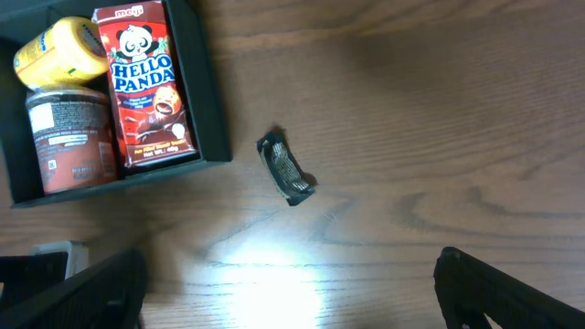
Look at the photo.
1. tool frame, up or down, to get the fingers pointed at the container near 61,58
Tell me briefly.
Go up.
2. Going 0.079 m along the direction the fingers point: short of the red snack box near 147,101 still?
yes
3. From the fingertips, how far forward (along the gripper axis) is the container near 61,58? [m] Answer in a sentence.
The gripper's remaining advance to be level with the container near 61,58 is 0.227 m.
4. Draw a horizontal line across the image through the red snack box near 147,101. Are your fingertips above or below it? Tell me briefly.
In the image, the fingertips are below the red snack box near 147,101.
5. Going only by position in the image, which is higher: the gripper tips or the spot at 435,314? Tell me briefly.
In the image, the gripper tips appear higher than the spot at 435,314.
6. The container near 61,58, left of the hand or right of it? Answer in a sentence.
Aligning the TCP with the container near 61,58 requires a shift to the left.
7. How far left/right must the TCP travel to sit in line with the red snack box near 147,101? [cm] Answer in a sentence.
The left/right displacement of the red snack box near 147,101 relative to the tool tip is 12.5 cm to the left.
